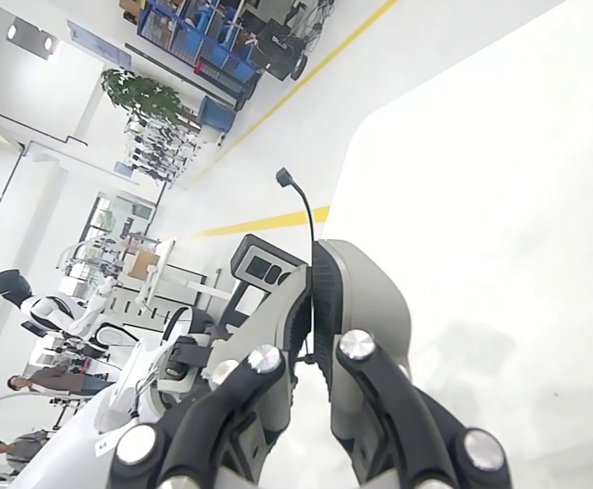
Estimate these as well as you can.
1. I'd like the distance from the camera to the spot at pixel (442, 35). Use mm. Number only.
1676
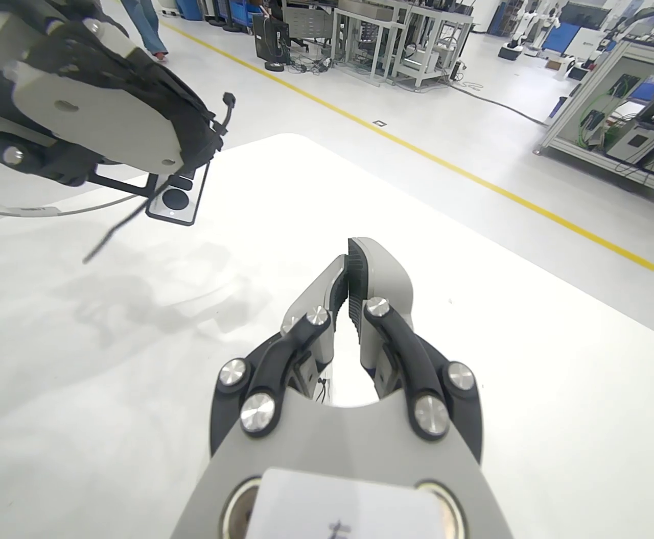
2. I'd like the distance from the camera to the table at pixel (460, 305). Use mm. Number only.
324
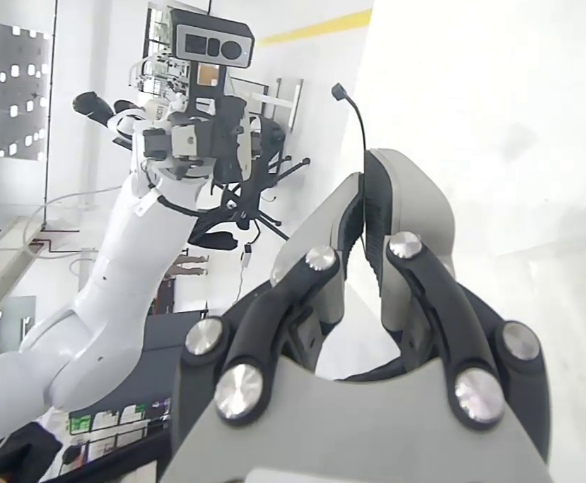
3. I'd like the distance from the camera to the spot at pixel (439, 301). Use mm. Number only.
74
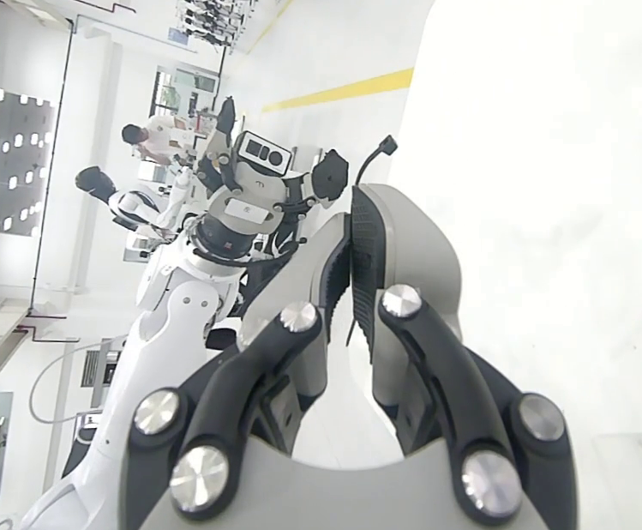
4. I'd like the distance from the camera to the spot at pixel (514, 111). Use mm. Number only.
348
